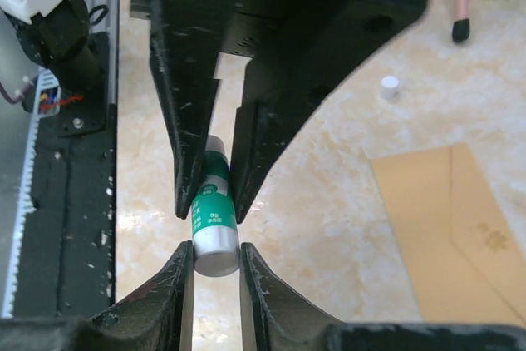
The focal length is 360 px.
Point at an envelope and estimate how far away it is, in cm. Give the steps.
Location: (476, 286)
Opposite edges: (412, 284), (511, 233)
Span in the image = sqrt((511 - 412)^2 + (284 - 233)^2) = 111 px
True span ≈ 11.5 cm
Depth = focal length * true span / span in the image = 360 * 11.5 / 111 = 37.3 cm
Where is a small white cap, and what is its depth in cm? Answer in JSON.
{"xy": [390, 82], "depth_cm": 43.7}
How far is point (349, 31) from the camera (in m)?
0.094
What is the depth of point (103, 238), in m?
0.429
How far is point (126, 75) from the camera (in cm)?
54.2
